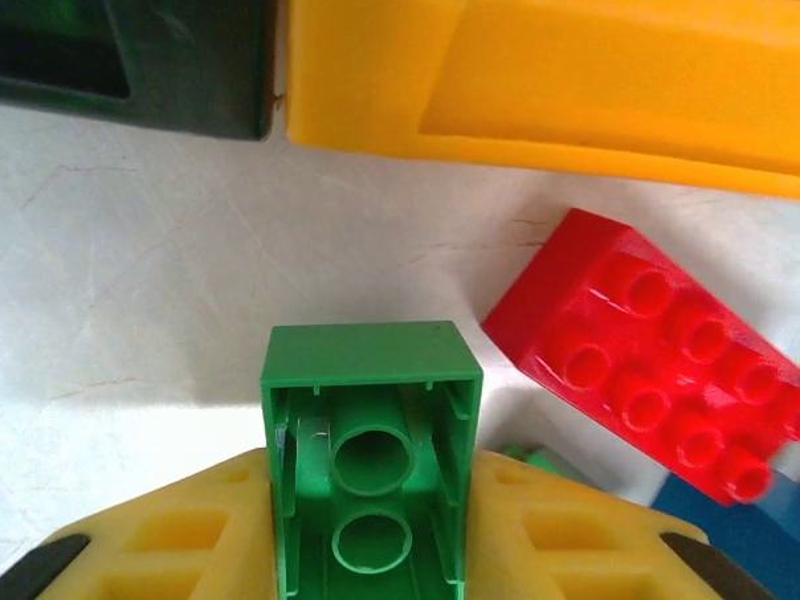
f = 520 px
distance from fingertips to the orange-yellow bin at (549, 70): 7.2cm.
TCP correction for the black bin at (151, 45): Left by 2.2cm and up by 7.1cm.
